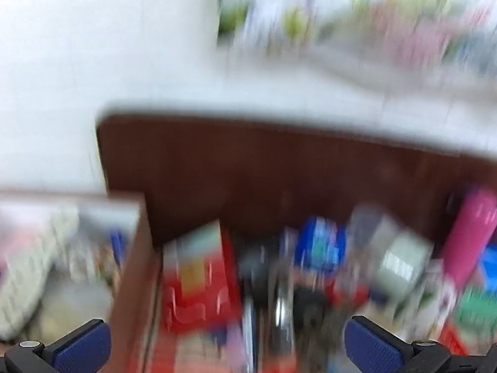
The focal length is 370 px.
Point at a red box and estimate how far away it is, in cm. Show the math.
Position in the image: (199, 268)
Opposite edges: (162, 282), (236, 272)
Size in the image = sqrt((236 - 162)^2 + (282 - 272)^2) = 75 px
True size ≈ 10.9 cm
Depth = focal length * true size / size in the image = 370 * 10.9 / 75 = 53.8 cm
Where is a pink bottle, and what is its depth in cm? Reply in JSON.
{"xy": [480, 212], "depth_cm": 43.6}
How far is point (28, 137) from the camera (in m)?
0.486
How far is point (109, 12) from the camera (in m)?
0.361
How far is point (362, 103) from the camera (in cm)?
43.7
